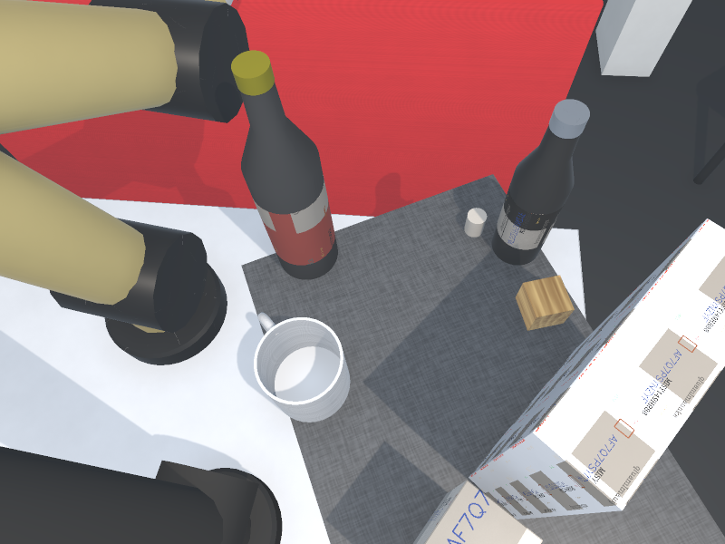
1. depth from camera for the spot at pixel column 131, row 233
Its depth is about 47.7 cm.
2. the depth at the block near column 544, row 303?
That's 56.9 cm.
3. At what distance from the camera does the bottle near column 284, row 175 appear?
46.8 cm, roughly.
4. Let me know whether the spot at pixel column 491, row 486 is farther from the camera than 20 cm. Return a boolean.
true
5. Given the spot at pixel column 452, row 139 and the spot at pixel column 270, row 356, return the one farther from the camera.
The spot at pixel column 452, row 139 is further.
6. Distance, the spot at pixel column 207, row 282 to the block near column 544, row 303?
Somewhere around 38.6 cm.
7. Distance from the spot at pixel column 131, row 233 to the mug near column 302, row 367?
Somewhere around 23.4 cm.
